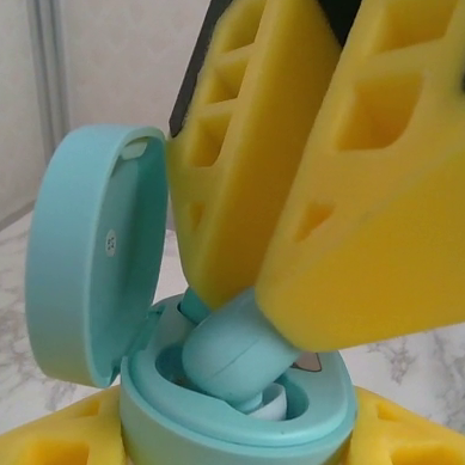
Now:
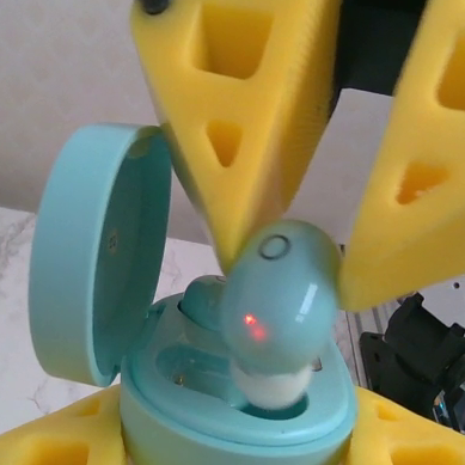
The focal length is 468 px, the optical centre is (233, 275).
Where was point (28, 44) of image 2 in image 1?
hidden
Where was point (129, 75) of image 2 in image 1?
hidden
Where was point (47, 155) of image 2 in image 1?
hidden
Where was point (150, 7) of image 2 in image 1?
moved
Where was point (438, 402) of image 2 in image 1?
out of view
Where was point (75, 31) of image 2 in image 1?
hidden
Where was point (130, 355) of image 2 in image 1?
on the gripper
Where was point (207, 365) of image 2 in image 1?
moved
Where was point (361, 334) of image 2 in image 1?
out of view
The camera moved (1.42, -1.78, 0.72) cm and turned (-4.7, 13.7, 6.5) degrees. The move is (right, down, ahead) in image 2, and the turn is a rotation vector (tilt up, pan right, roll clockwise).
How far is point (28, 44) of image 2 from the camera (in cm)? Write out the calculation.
Match in image 1: hidden, so can't triangulate
Depth ≈ 62.7 cm
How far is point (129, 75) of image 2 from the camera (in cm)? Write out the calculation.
Match in image 1: hidden, so can't triangulate
Depth ≈ 64.4 cm
